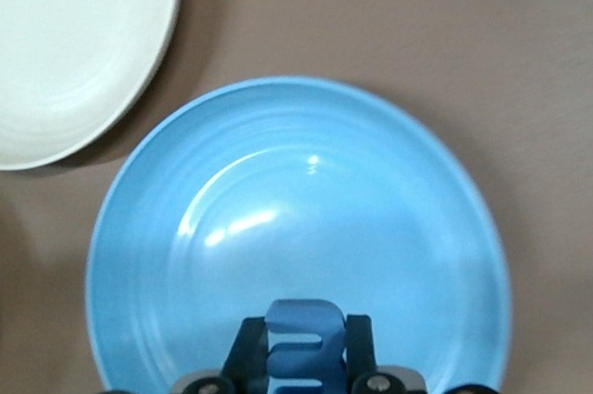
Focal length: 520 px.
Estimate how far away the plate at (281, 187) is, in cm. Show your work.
Physical size ≈ 19.5 cm
Edge pixels: (90, 245), (496, 232)
Size in the image = √((496 − 90)² + (245 − 232)²) = 406 px
Depth = focal length × physical size / size in the image = 520 × 19.5 / 406 = 25.0 cm
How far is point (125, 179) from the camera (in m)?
0.26
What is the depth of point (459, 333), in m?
0.22
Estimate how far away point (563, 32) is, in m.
0.23
